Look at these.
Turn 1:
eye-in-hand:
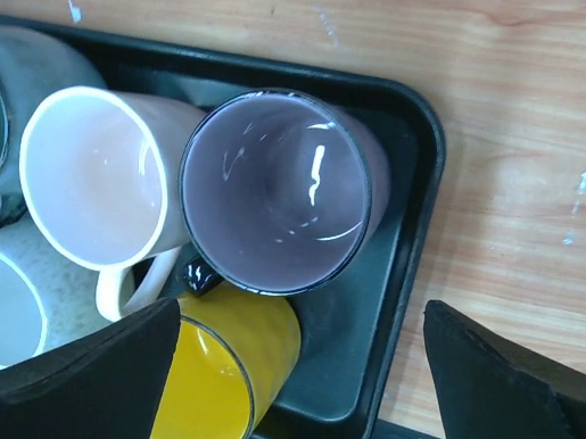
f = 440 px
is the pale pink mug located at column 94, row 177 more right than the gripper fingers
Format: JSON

{"answer": false}

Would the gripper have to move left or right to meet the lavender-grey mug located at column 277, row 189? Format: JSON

{"answer": "left"}

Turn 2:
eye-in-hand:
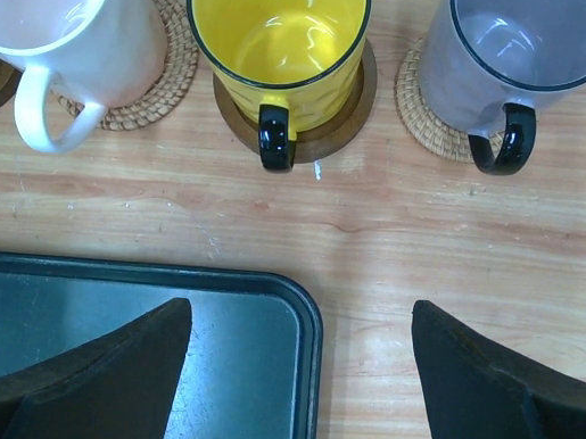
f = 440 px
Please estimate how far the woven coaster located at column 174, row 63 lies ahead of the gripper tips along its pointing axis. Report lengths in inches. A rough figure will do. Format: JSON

{"answer_in": 8}

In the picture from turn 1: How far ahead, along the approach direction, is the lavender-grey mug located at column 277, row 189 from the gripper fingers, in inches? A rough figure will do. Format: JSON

{"answer_in": 5}

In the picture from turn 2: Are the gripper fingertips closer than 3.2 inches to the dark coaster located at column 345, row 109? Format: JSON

{"answer": false}

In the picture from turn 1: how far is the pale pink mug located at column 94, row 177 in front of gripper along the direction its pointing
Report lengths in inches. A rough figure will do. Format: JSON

{"answer_in": 4}

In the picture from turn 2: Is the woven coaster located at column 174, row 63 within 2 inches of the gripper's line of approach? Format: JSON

{"answer": false}

